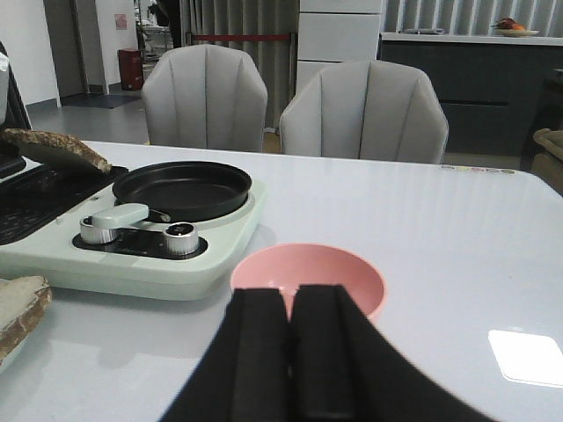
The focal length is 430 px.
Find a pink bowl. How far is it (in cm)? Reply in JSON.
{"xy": [286, 265], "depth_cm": 42.3}
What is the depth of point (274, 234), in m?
0.579
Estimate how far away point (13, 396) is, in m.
0.321
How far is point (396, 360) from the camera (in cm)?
8.0
